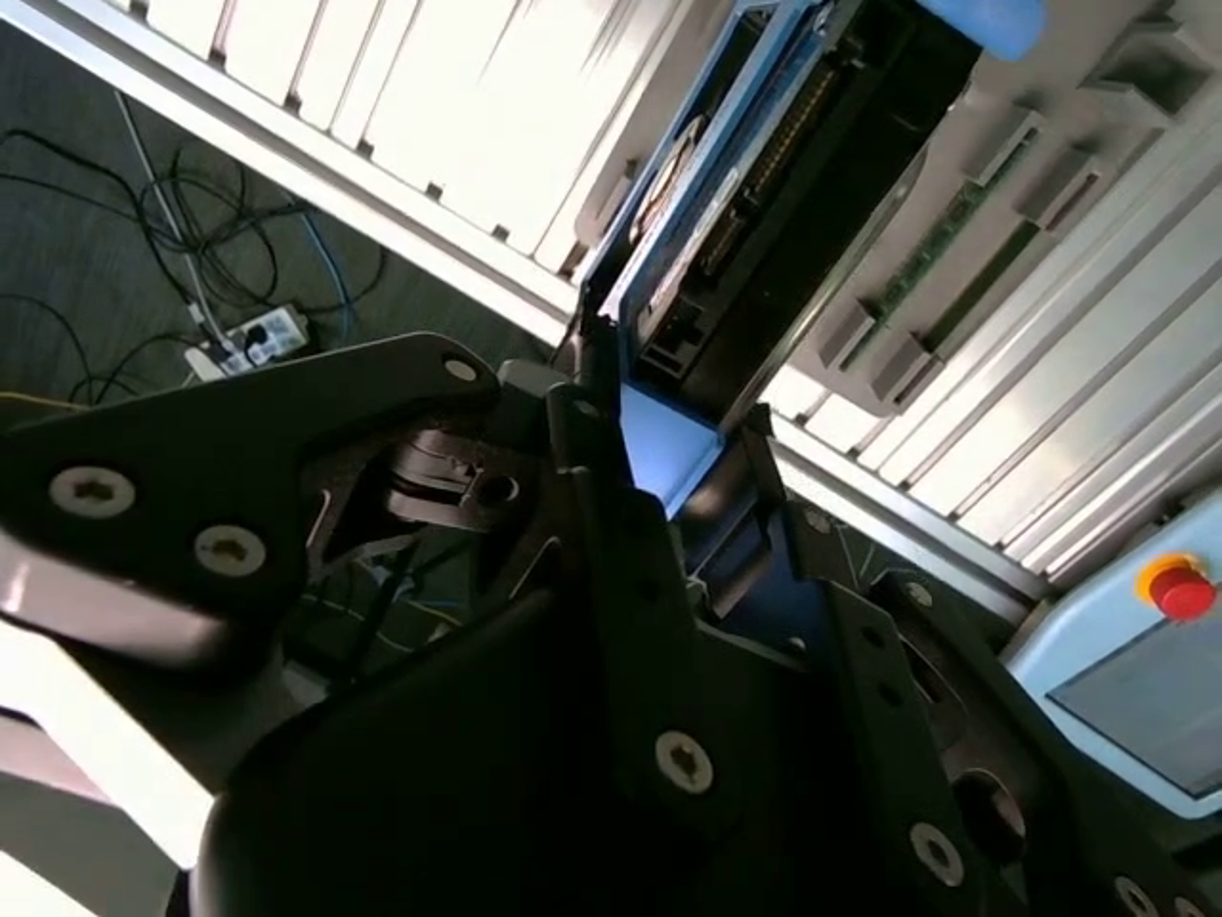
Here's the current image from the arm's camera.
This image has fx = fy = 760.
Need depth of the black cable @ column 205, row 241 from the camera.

approx. 126.0 cm

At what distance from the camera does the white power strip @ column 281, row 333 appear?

approx. 130.7 cm

